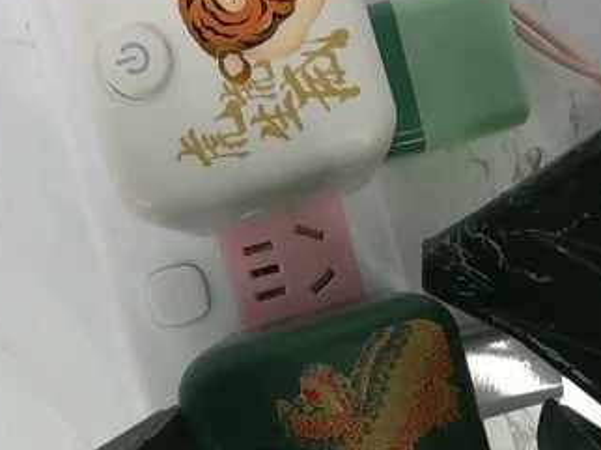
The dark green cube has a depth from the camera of 5.5 inches.
